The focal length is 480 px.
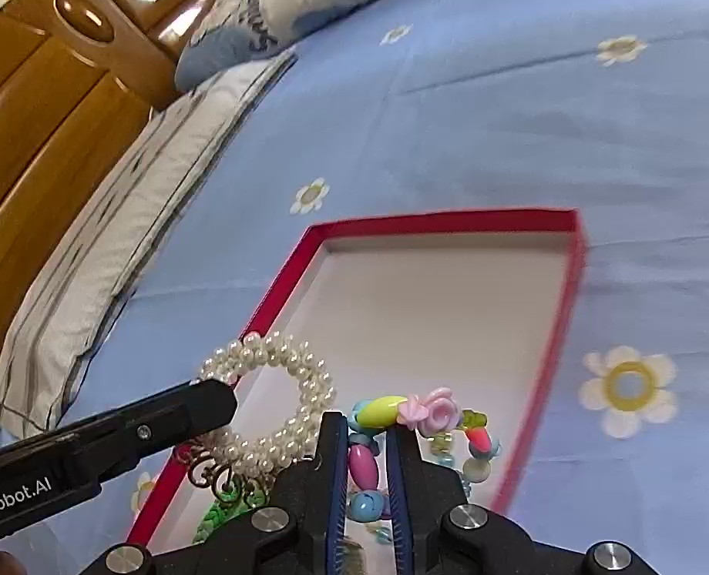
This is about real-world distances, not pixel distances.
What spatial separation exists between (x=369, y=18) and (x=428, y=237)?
573 millimetres

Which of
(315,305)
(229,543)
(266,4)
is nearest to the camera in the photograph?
(229,543)

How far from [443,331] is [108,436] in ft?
0.622

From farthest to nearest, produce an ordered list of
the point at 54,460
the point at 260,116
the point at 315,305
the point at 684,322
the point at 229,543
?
1. the point at 260,116
2. the point at 315,305
3. the point at 684,322
4. the point at 54,460
5. the point at 229,543

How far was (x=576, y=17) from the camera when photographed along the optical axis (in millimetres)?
384

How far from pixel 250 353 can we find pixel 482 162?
0.240m

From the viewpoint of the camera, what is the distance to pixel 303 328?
33.8 cm

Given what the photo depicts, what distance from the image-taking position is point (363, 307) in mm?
317

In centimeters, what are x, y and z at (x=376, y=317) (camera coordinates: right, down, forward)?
(1.4, 1.9, 30.4)

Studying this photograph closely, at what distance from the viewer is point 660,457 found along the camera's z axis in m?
0.158

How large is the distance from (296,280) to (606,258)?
0.221 metres

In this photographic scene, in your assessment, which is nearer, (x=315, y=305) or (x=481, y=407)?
(x=481, y=407)

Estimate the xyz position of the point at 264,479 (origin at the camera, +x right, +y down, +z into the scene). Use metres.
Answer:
(-0.032, 0.068, 0.158)

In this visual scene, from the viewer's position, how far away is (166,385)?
0.396 metres

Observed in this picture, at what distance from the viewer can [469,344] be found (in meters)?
0.250

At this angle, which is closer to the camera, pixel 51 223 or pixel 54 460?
pixel 54 460

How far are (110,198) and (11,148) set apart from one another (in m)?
0.325

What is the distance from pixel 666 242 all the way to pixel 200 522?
326 mm

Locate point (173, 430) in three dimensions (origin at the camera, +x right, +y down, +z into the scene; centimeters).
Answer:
(-6.3, 4.9, 15.2)

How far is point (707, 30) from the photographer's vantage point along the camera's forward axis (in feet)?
0.887

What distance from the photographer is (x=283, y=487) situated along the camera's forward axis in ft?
0.298

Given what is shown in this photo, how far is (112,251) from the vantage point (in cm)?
59.2

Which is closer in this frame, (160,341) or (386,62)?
(160,341)
